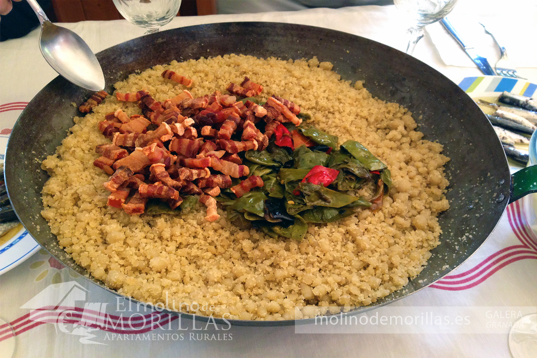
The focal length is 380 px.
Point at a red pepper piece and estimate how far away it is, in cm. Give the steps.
Location: (321, 175)
Endpoints: (302, 179), (339, 173)
Size in pixels = √((339 - 302)² + (179 - 173)²) = 37 px
Physical size ≈ 3.6 cm
Distance = focal length × physical size / size in pixels = 380 × 3.6 / 37 = 37.0 cm
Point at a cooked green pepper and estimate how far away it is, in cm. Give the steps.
Location: (324, 195)
Endpoints: (299, 189), (358, 199)
Size in pixels = √((358 - 299)² + (199 - 189)²) = 60 px
Physical size ≈ 5.6 cm
Distance = focal length × physical size / size in pixels = 380 × 5.6 / 60 = 35.5 cm
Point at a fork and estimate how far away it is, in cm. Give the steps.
Location: (503, 60)
Endpoints: (480, 22), (512, 77)
Size in pixels = √((512 - 480)² + (77 - 22)²) = 64 px
Physical size ≈ 9.6 cm
Distance = focal length × physical size / size in pixels = 380 × 9.6 / 64 = 57.0 cm
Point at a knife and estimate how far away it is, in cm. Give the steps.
Location: (469, 50)
Endpoints: (442, 18), (492, 75)
Size in pixels = √((492 - 442)² + (75 - 18)²) = 76 px
Physical size ≈ 11.9 cm
Distance = focal length × physical size / size in pixels = 380 × 11.9 / 76 = 59.5 cm
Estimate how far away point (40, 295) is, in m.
0.338
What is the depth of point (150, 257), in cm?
32.7
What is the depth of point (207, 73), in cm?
48.3
